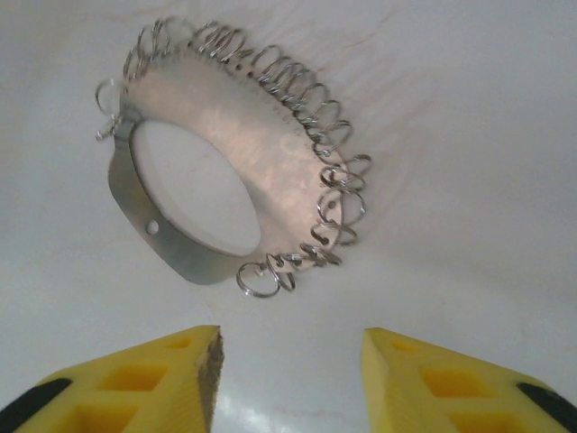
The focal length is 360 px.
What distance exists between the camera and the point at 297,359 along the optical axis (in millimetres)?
180

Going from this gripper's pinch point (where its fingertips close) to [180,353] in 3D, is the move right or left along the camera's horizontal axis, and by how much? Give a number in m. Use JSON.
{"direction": "left", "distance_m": 0.024}

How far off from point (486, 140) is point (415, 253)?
0.206ft

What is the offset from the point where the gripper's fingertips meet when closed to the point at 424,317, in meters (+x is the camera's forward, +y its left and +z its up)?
(0.071, -0.063, -0.013)

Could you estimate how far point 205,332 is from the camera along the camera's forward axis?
8.5cm

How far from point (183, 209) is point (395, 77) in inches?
5.47

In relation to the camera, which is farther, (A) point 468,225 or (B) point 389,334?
(A) point 468,225

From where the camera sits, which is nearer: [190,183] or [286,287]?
[286,287]

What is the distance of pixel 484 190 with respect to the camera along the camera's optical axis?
0.536 feet

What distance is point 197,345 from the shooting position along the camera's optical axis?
0.257 ft

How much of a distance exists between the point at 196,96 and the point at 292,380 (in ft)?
0.56

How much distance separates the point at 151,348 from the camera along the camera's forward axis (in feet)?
0.25

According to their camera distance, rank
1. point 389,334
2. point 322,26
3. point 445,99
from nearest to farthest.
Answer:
point 389,334 → point 445,99 → point 322,26

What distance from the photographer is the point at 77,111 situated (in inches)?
9.77

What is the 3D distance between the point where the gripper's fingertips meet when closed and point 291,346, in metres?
0.09

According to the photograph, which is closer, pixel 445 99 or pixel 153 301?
pixel 445 99

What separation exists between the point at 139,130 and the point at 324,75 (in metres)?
0.12

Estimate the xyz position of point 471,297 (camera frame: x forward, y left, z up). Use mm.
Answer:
(160, -84, -37)

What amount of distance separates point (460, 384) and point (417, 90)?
0.15 metres

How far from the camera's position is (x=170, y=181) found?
0.709ft

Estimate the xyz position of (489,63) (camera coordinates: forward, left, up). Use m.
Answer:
(0.169, -0.098, 0.074)

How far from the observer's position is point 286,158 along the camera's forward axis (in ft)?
0.64

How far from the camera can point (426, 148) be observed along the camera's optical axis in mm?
173

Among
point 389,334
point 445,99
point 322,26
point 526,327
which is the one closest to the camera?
point 389,334

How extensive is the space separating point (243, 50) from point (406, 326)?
17.7 centimetres

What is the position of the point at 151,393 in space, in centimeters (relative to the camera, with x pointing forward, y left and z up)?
(6.1, 2.3, -3.1)

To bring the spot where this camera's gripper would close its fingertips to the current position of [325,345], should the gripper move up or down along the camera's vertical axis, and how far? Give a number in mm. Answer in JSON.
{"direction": "down", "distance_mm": 31}
